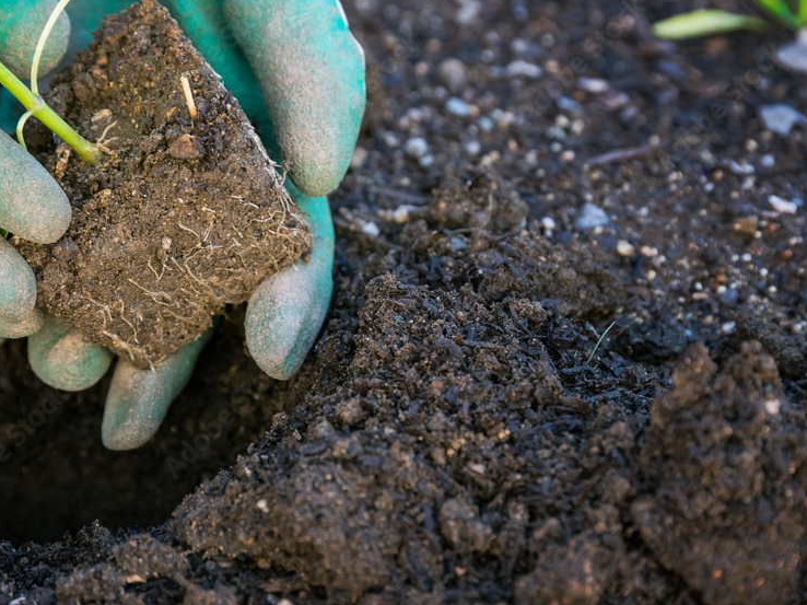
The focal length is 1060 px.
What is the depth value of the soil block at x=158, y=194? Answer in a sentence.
That's 26.3 centimetres.
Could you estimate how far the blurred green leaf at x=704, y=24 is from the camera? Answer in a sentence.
That's 37.6 centimetres.
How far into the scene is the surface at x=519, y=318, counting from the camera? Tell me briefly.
About 27.1 centimetres from the camera.
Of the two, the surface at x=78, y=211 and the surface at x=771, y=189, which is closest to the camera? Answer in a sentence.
The surface at x=78, y=211 is closer to the camera.
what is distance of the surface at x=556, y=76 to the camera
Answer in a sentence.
The depth is 37.1 centimetres.
